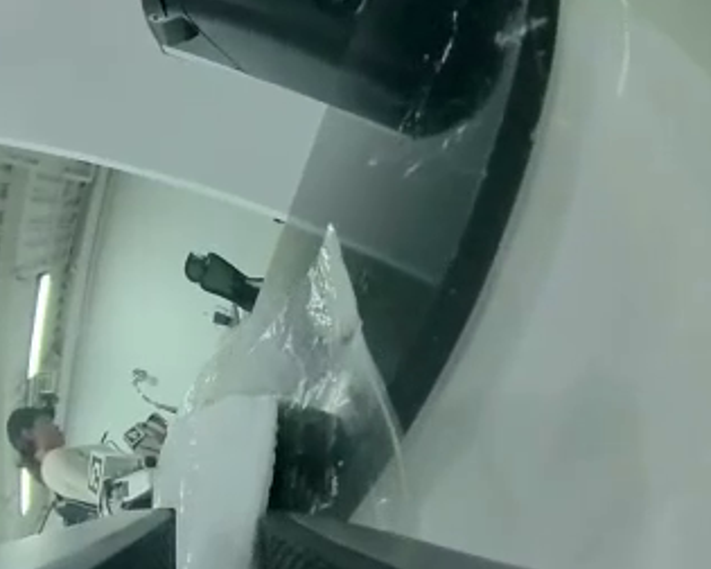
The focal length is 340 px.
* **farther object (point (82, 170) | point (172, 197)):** Point (172, 197)
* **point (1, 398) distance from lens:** 2.0 meters
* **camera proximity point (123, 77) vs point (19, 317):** Point (123, 77)
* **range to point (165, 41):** 0.8 meters
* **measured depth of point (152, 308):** 3.7 meters
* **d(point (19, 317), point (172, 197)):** 2.2 meters
